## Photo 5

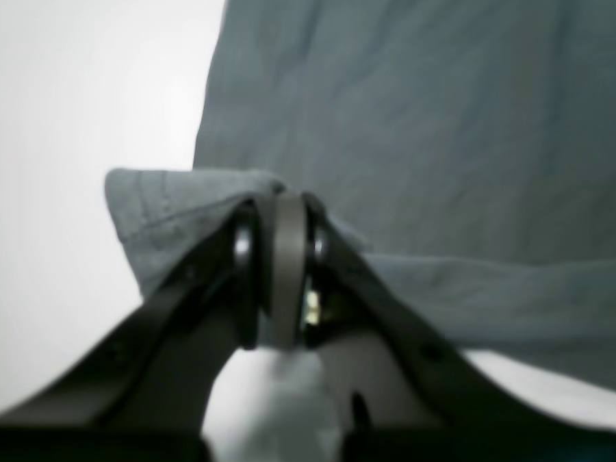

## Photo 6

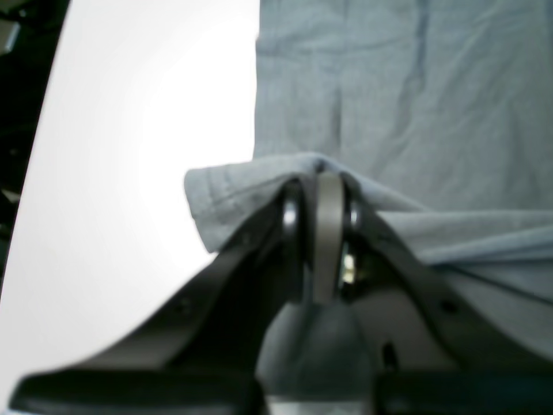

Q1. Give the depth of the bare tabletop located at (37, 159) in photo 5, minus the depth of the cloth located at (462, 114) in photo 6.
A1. 60 mm

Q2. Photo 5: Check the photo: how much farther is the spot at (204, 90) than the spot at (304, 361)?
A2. 42 mm

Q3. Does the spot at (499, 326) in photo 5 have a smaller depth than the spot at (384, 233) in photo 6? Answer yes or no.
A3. No

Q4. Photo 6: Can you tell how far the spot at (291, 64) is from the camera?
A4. 237 mm

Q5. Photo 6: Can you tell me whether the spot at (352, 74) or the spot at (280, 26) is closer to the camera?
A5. The spot at (352, 74)

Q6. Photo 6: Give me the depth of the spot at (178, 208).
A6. 230 mm

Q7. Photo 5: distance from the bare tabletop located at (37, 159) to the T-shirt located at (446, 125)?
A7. 266 mm

